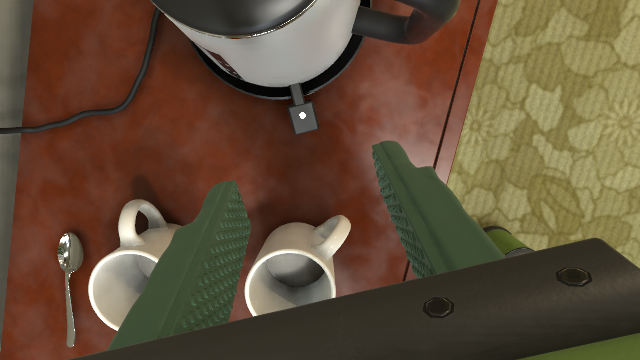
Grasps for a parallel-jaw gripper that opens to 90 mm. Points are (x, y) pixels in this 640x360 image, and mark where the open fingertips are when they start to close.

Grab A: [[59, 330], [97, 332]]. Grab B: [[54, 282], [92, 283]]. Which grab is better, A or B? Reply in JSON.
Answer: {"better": "B", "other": "slips"}

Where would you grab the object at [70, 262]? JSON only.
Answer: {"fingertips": [[60, 280], [85, 281]]}

